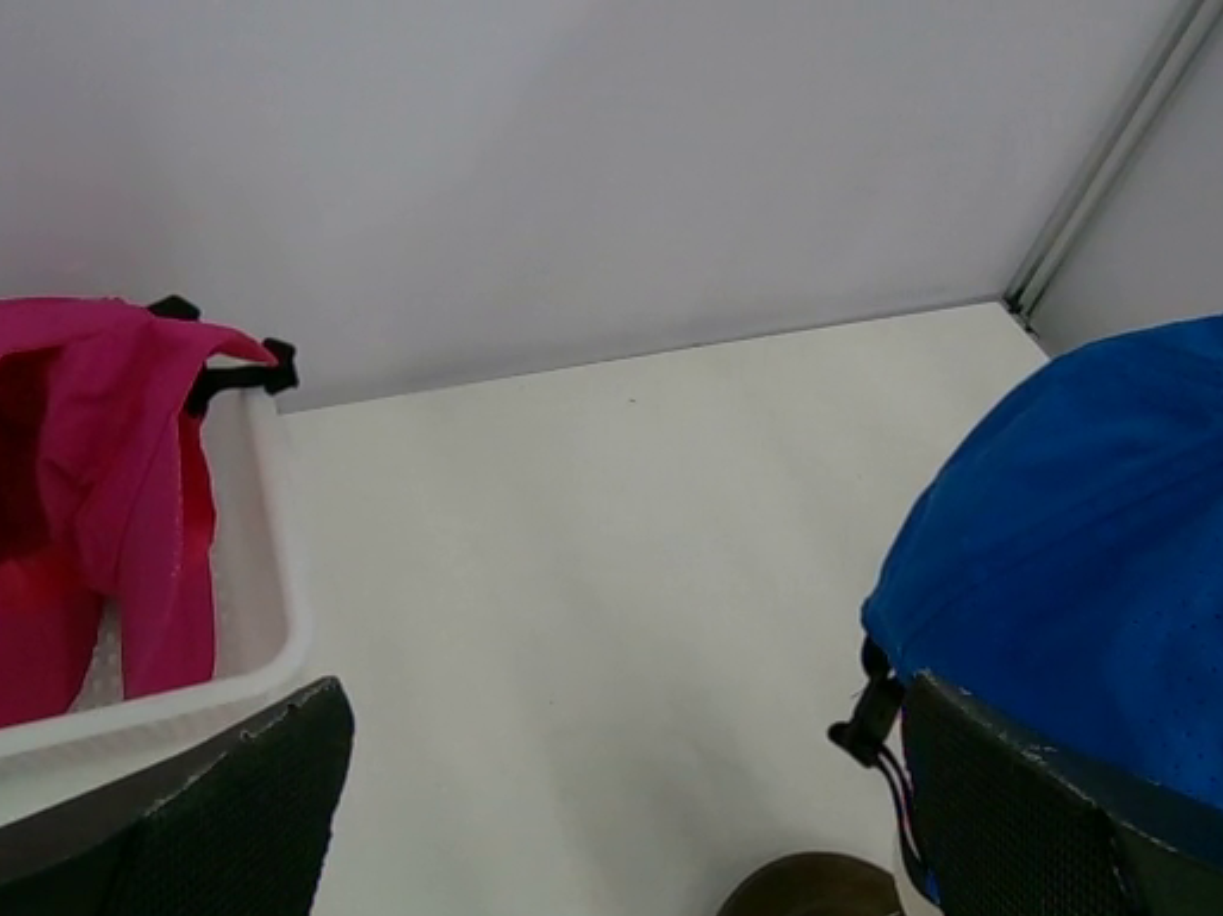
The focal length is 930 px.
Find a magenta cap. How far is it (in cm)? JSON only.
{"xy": [41, 515], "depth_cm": 51.0}
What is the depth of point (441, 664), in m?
0.598
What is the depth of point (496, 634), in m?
0.620
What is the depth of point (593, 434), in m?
0.739
